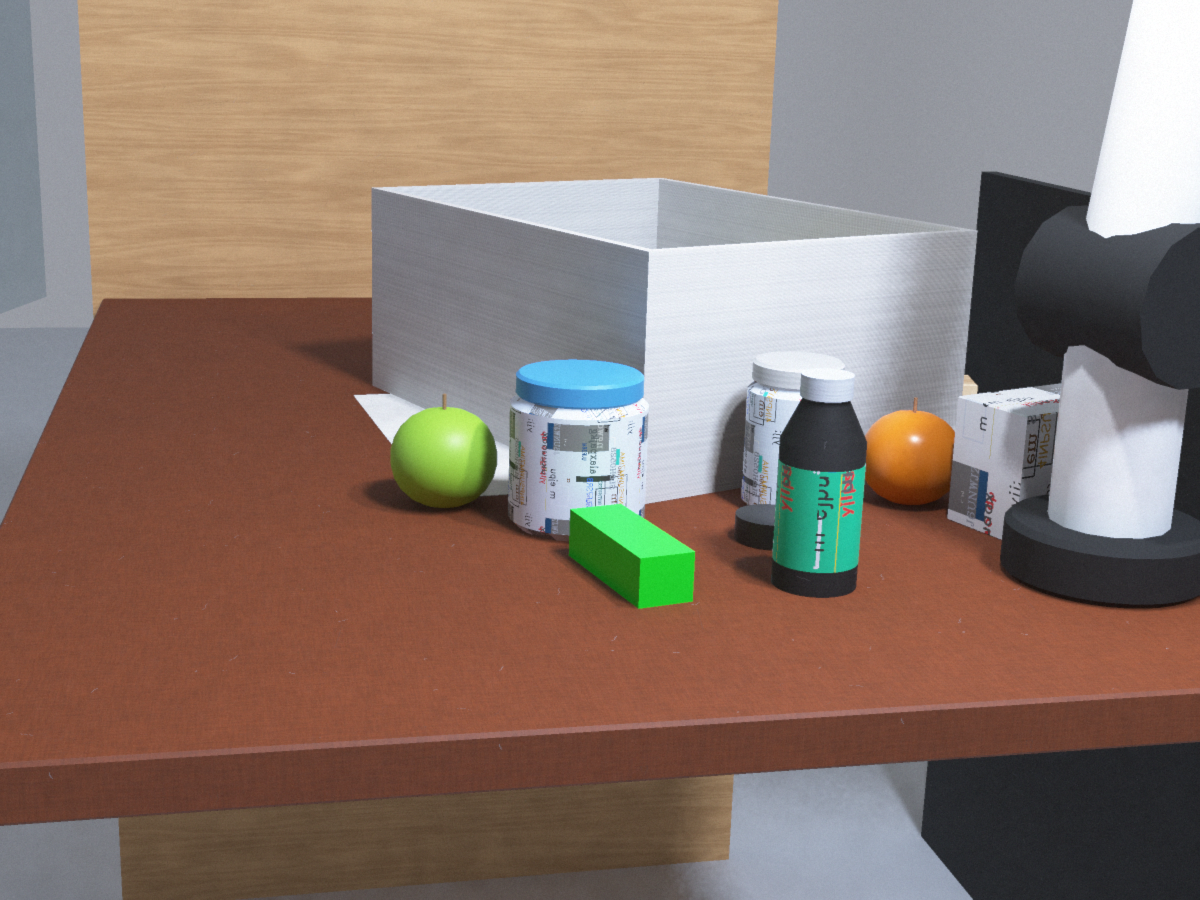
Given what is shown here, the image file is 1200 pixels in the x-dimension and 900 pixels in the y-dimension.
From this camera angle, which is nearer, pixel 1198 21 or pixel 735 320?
pixel 1198 21

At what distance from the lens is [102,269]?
176.4 centimetres

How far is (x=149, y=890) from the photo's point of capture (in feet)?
6.443

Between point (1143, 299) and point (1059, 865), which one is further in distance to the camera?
point (1059, 865)

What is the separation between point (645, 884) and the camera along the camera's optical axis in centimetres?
205.7

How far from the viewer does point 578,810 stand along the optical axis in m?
2.059

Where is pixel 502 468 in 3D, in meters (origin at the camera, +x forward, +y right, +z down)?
(1.162, -0.070, 0.013)

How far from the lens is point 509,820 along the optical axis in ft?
6.700

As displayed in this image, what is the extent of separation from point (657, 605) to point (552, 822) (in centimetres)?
122.1

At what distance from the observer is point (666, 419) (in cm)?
108.2

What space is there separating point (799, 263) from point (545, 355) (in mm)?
192

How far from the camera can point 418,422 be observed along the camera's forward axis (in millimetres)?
1043

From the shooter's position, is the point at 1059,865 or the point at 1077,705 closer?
the point at 1077,705

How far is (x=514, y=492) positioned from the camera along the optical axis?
1.017 m

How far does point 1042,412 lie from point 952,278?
0.214 meters

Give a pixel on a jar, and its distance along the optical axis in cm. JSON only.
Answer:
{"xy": [575, 442], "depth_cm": 98.4}

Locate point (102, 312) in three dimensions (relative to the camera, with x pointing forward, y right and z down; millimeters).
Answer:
(1695, -519, -144)

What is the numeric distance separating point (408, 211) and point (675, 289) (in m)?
0.334
